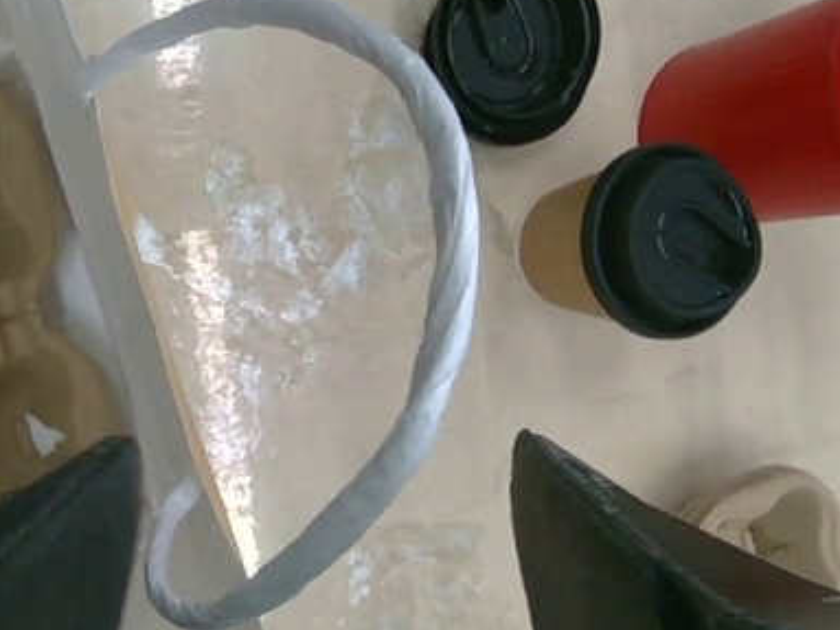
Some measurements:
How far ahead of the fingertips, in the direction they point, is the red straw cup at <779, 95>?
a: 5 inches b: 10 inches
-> b
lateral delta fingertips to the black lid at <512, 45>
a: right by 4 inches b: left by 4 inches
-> a
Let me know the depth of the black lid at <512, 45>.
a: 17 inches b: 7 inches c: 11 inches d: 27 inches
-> a
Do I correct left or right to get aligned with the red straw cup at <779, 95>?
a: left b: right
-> b
